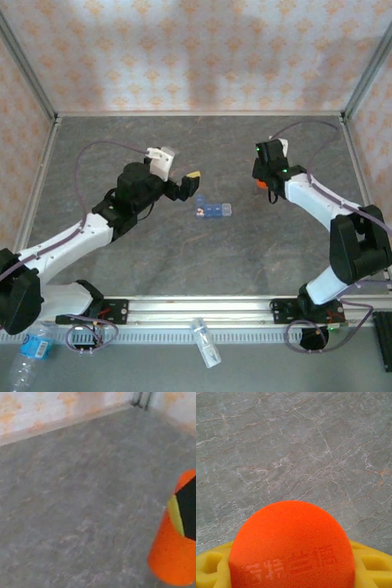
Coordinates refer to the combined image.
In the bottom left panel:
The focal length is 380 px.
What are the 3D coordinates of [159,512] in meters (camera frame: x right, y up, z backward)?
(0.082, -0.032, -0.538)

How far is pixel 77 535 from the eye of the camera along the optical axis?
0.470 m

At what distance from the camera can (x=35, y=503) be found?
1.652ft

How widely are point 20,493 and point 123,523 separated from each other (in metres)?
0.145

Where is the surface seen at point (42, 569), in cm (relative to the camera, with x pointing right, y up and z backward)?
(-6.2, -8.9, -41.4)

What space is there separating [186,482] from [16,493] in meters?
0.252

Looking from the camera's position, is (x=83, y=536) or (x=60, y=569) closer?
(x=60, y=569)

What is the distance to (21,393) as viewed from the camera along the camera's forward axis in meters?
0.632

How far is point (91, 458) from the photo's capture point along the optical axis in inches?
24.44

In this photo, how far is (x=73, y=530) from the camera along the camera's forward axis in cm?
47.6

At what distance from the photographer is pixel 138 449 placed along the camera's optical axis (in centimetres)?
67.1

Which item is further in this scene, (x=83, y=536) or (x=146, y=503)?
(x=146, y=503)

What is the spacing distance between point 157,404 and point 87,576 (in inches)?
21.31

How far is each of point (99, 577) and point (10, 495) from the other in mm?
173

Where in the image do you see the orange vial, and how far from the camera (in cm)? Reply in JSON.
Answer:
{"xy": [181, 553], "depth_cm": 36.0}

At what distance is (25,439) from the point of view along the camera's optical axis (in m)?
0.632

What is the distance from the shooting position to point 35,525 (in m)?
0.469

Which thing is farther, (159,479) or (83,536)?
(159,479)
